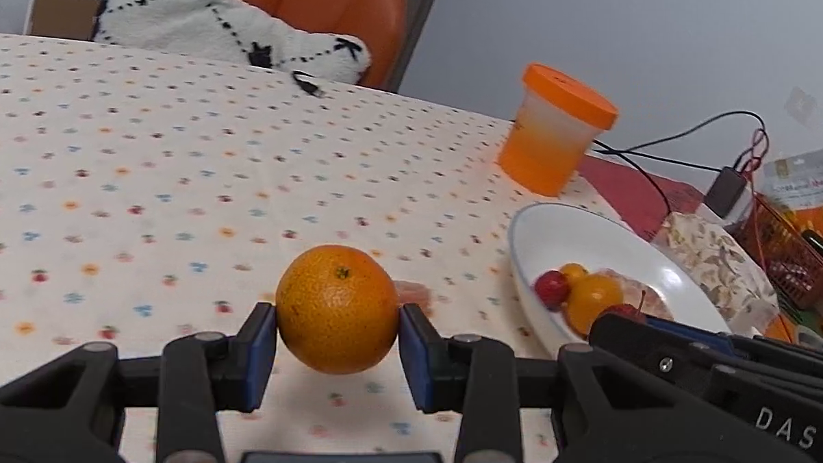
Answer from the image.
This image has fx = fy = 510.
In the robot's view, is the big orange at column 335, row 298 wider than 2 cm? yes
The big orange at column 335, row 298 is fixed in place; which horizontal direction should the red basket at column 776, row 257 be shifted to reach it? left
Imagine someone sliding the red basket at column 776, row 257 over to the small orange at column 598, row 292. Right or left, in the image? left
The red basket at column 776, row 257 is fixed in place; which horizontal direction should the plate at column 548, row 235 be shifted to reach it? right
